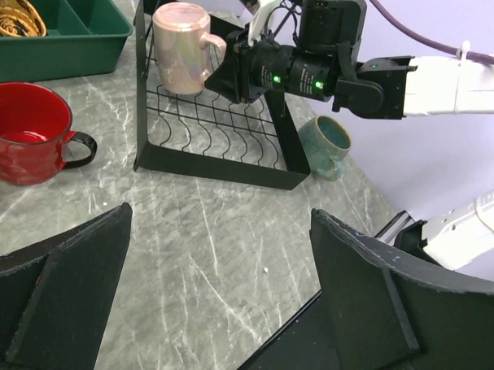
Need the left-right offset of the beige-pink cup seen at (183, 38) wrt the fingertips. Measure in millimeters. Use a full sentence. The left-right offset of the beige-pink cup seen at (183, 38) with respect to the end effector is 70mm to the left.
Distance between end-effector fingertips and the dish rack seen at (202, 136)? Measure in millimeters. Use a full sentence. The distance from the fingertips to the dish rack seen at (202, 136) is 427mm.
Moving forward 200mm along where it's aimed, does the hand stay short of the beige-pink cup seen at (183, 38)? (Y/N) Y
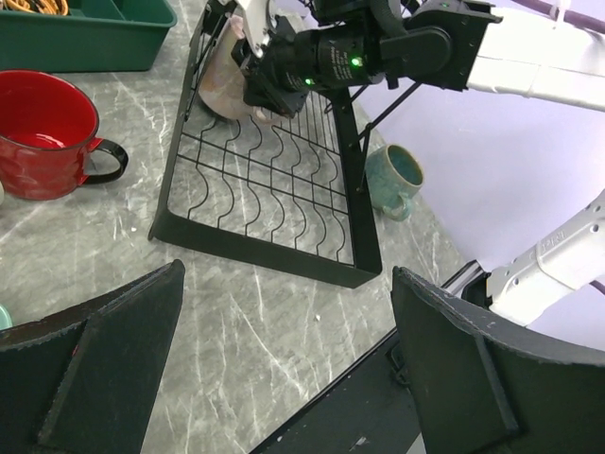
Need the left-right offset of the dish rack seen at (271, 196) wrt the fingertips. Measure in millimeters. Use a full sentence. The left-right offset of the dish rack seen at (271, 196) with respect to the end effector is 40mm to the left.
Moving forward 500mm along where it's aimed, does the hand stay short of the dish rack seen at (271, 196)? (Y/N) N
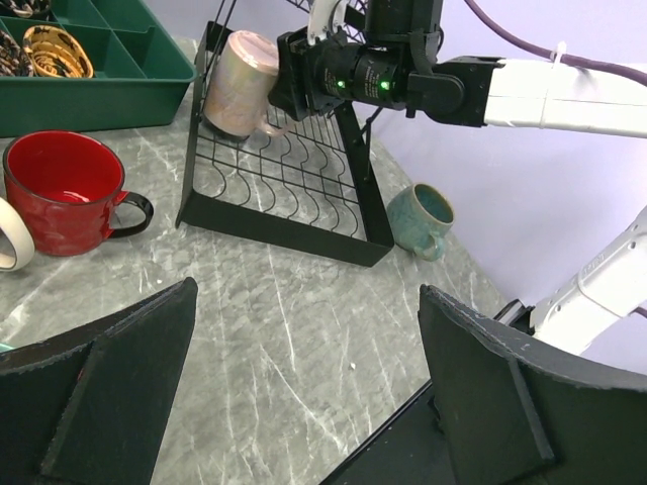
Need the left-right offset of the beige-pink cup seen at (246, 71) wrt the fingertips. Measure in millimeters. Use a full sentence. The left-right offset of the beige-pink cup seen at (246, 71) with respect to the end effector is 95mm to the left.
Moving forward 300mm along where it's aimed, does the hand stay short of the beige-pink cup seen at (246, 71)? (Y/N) Y
